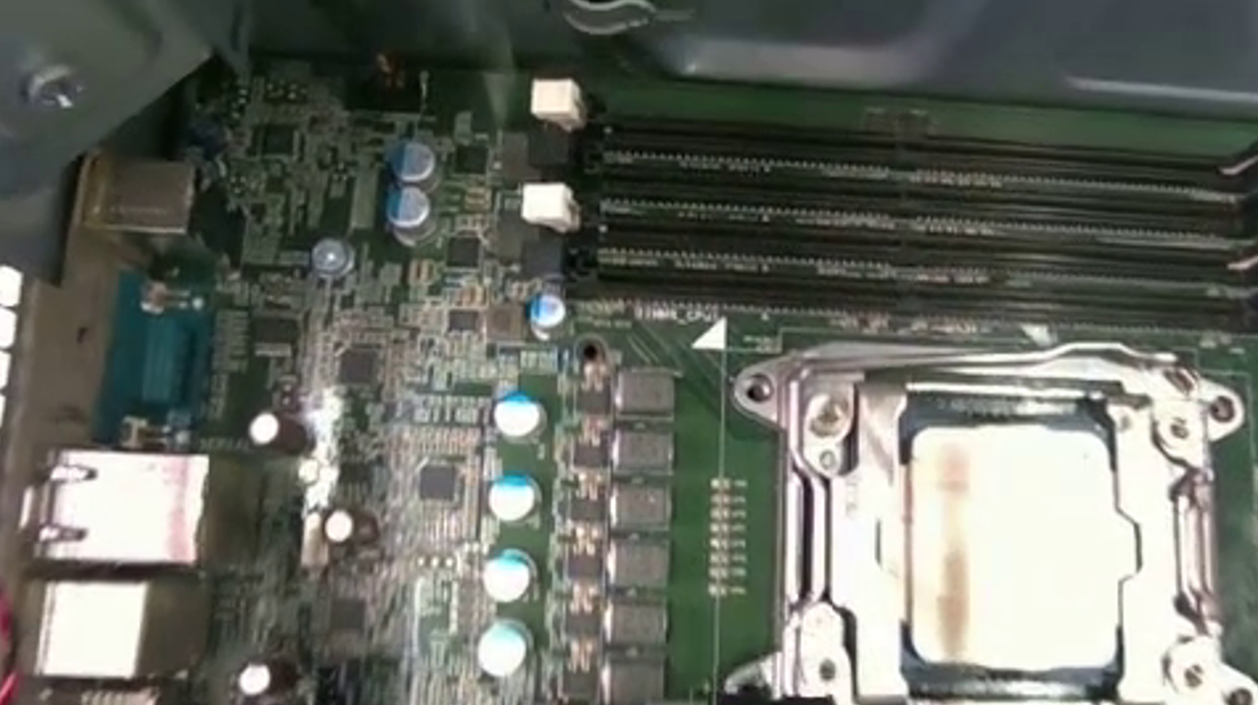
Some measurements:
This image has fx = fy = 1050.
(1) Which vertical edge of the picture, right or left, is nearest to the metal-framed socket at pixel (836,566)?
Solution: right
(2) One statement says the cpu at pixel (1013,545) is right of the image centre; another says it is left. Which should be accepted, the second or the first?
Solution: the first
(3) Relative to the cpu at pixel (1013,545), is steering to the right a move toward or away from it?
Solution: toward
